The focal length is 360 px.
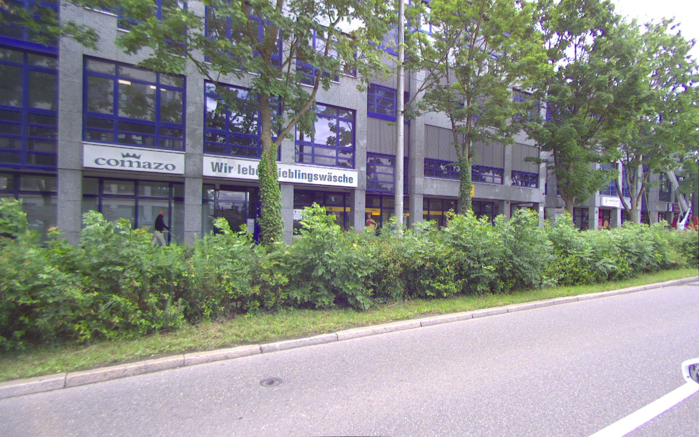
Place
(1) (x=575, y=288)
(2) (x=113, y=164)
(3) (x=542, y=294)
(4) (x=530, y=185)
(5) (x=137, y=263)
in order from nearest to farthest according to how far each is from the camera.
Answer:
(5) (x=137, y=263) → (3) (x=542, y=294) → (1) (x=575, y=288) → (2) (x=113, y=164) → (4) (x=530, y=185)

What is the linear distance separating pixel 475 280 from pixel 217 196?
1297 centimetres

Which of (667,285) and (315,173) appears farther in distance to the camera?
(315,173)

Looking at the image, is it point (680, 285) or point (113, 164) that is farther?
point (113, 164)

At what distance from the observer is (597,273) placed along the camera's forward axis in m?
9.93

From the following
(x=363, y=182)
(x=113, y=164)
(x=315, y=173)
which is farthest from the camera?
(x=363, y=182)

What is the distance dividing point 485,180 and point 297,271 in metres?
19.4

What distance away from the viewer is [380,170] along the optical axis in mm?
18906

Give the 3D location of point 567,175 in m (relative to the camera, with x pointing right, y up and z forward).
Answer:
(11.10, 2.26, 18.52)

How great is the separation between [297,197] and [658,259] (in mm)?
14972

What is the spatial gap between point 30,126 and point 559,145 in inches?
834

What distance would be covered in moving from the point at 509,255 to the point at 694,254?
1055cm

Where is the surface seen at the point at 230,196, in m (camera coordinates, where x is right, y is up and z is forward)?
(-5.75, 1.14, 16.94)

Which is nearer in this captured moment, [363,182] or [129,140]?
[129,140]

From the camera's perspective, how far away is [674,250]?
42.2 ft

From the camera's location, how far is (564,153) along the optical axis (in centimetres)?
1814

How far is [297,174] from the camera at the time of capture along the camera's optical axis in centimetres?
1560

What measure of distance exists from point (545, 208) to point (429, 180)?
1659 centimetres

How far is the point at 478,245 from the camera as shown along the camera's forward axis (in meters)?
7.48

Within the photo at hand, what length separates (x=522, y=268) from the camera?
310 inches

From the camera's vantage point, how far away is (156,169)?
12841 millimetres

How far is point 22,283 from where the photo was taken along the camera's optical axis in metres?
3.72

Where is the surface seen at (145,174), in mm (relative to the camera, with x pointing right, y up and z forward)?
(-8291, 1785, 14389)
